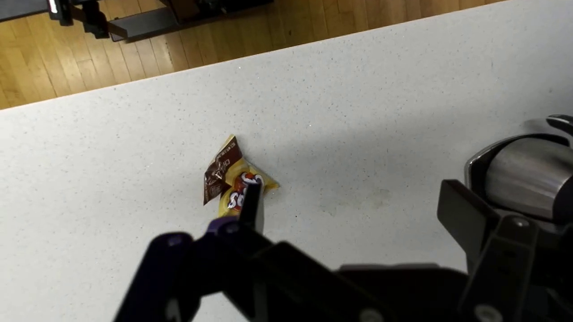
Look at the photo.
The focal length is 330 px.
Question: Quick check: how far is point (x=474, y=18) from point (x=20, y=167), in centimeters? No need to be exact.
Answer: 78 centimeters

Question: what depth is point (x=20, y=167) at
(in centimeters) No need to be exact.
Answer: 51 centimeters

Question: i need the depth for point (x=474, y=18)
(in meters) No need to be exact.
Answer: 0.55 meters

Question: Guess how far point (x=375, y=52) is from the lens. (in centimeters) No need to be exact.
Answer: 54 centimeters

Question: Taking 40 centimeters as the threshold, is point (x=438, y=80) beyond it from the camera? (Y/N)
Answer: Y

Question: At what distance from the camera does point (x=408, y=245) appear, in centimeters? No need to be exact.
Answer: 65 centimeters

